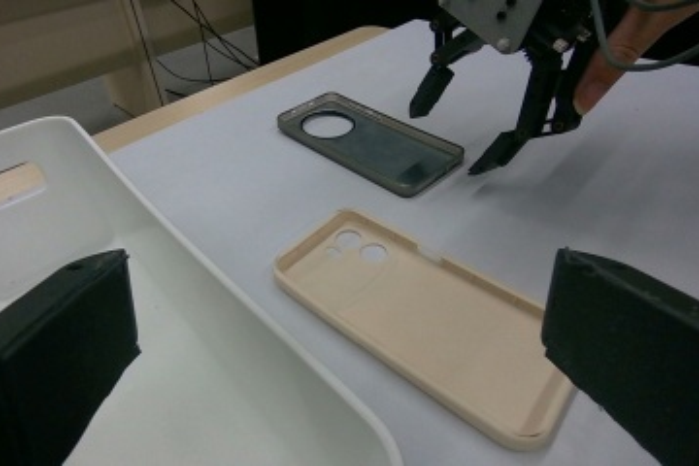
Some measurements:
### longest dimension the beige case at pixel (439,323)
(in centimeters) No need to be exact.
17 centimeters

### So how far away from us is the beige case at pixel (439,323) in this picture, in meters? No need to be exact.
0.24 meters

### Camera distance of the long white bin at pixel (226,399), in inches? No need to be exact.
8 inches

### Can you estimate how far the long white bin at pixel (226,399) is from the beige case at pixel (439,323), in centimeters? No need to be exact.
12 centimeters

